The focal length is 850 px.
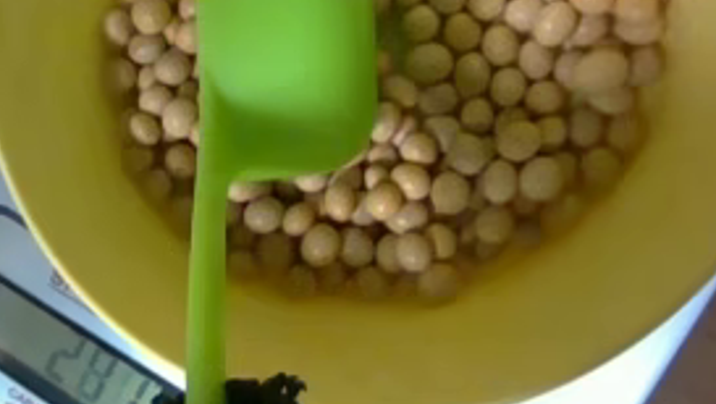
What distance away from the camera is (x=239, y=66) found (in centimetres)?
11.6

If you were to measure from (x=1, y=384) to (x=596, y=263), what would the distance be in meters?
0.150

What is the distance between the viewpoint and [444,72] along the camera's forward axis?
0.494ft

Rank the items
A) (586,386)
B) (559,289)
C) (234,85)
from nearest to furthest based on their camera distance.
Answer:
(234,85)
(559,289)
(586,386)

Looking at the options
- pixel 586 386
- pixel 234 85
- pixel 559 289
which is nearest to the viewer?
pixel 234 85

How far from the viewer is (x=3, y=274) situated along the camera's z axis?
0.664 feet

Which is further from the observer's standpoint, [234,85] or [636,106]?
[636,106]

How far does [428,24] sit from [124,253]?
0.065 metres

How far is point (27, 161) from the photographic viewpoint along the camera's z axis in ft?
0.450

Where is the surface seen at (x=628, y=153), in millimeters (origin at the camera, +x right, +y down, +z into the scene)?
(42, -8, 146)

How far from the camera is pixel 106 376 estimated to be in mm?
201

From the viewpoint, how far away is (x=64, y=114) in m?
0.148

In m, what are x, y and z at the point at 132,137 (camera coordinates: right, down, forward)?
(-0.044, -0.012, 0.160)

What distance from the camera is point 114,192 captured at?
0.495ft

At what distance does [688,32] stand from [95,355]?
0.469 feet

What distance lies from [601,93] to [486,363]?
4.9cm

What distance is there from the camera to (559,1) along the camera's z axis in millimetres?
147

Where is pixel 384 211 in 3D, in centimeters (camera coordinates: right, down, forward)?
(0.4, 0.2, 15.0)

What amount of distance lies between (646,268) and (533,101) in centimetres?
3.6

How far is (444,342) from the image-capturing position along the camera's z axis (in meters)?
0.135

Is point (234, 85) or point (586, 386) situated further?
point (586, 386)

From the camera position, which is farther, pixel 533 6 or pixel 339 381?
pixel 533 6
